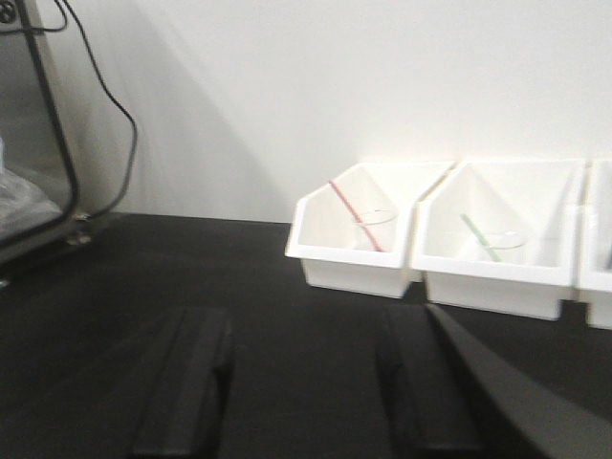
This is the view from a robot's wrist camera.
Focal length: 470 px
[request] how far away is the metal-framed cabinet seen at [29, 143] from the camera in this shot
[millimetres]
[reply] 840 millimetres
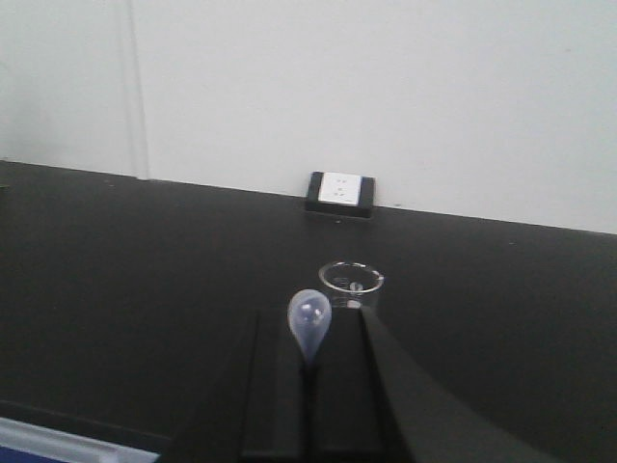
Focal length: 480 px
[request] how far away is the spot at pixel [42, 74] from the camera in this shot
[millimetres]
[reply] 1152 millimetres
